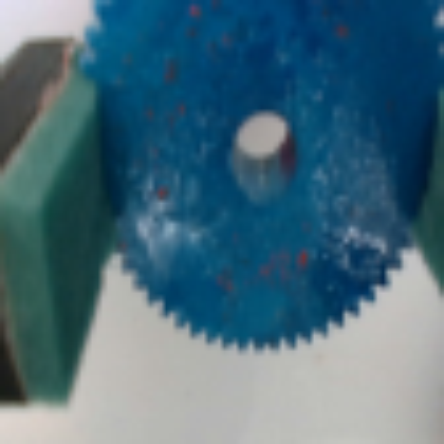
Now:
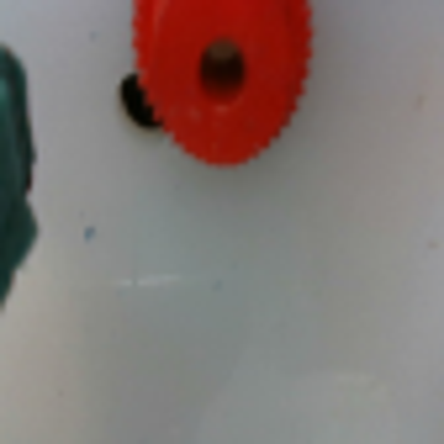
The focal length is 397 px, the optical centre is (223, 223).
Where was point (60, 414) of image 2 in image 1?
out of view
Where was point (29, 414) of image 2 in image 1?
out of view
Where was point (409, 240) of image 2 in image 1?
out of view
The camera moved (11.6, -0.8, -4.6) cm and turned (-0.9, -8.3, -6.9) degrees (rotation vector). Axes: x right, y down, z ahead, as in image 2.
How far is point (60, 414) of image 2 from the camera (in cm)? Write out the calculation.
Same point in image 1: out of view, so can't triangulate
Depth ≈ 44.4 cm
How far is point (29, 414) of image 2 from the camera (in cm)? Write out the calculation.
Same point in image 1: out of view, so can't triangulate
Depth ≈ 44.5 cm
